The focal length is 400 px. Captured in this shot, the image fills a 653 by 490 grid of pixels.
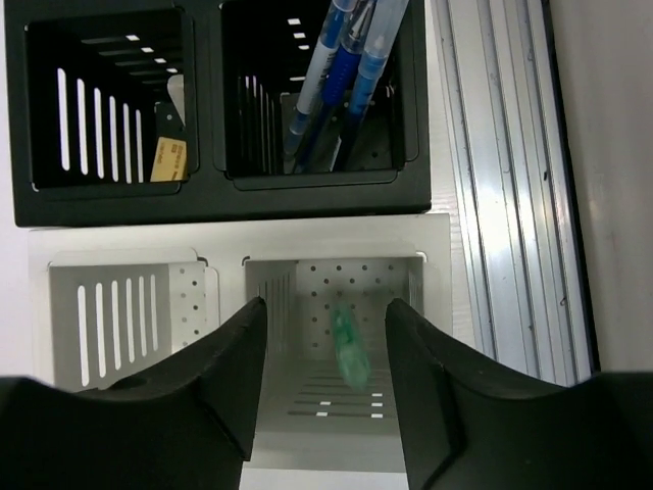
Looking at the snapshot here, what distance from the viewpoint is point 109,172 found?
0.233m

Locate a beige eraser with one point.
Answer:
(169,153)

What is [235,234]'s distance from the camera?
0.168 meters

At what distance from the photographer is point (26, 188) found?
18.0cm

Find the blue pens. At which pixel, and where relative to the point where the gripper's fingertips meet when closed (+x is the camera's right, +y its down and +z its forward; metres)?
[342,82], offset (0.007, -0.101, 0.041)

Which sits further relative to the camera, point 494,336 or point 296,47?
point 494,336

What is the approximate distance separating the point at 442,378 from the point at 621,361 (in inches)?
11.08

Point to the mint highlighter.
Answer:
[347, 352]

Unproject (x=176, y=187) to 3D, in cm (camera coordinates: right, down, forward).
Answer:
(-6.8, -2.7, 17.1)

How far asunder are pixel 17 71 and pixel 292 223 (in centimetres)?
14.5

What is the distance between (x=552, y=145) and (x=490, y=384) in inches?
11.42

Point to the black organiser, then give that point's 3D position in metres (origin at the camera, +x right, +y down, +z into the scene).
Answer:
(213,199), at (-0.051, -0.021, 0.170)

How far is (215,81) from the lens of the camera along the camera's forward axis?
0.557ft

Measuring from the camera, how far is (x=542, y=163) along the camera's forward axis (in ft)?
0.993

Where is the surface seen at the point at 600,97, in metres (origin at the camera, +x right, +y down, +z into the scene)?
(0.185, -0.106, 0.275)

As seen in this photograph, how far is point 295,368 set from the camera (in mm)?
255

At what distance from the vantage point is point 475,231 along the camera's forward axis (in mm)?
300

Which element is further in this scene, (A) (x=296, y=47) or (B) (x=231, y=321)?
(A) (x=296, y=47)

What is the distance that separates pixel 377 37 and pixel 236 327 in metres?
0.126

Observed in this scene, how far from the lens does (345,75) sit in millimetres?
186

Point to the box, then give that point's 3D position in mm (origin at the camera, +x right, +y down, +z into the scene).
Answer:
(122, 306), at (-122, 33, 230)

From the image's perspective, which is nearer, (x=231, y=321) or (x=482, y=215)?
(x=231, y=321)
